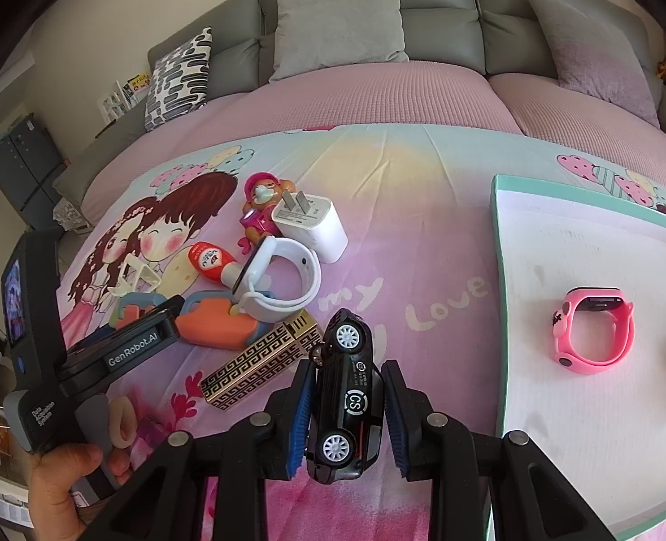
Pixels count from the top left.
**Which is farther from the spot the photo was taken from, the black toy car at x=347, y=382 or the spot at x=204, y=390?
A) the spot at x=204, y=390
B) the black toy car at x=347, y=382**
A

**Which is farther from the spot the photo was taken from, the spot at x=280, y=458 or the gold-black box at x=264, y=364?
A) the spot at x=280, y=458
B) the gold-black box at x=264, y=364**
B

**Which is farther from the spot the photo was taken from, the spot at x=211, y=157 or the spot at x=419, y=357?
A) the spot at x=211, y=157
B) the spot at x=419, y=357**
A

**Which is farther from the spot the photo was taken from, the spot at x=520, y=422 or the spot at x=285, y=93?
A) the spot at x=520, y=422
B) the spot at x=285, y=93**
B

